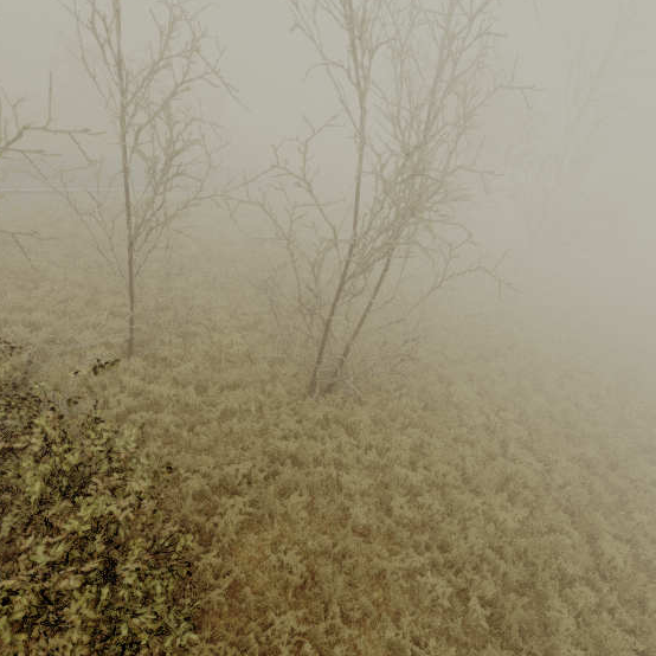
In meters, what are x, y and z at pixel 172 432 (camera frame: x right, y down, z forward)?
(-3.48, 2.32, 8.49)

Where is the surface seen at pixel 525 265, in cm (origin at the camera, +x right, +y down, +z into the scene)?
(1392, -443, 2680)

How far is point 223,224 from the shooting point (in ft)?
65.8

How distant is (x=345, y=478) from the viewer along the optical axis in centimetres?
837

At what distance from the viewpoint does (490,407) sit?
12.2 m

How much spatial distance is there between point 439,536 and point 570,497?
440 centimetres

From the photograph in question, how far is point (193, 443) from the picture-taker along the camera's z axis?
8.30m

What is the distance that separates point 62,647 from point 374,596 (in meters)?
5.21

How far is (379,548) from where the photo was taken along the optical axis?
762cm

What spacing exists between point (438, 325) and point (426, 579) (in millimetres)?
10849

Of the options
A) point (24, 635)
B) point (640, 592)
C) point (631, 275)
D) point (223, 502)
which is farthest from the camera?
point (631, 275)

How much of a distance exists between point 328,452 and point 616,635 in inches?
237

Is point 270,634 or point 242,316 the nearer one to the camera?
point 270,634

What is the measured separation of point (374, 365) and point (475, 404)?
3.61m

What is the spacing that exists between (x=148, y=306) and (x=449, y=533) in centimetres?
1088

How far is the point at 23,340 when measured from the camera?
31.4 feet

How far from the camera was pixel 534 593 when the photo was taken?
774 centimetres

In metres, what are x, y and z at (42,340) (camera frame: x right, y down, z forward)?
(-7.48, 0.31, 9.84)

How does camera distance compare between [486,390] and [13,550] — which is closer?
[13,550]

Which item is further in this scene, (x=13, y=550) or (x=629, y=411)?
(x=629, y=411)

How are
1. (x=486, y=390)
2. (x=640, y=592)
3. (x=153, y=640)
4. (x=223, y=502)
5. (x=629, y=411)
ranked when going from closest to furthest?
(x=153, y=640) < (x=223, y=502) < (x=640, y=592) < (x=486, y=390) < (x=629, y=411)
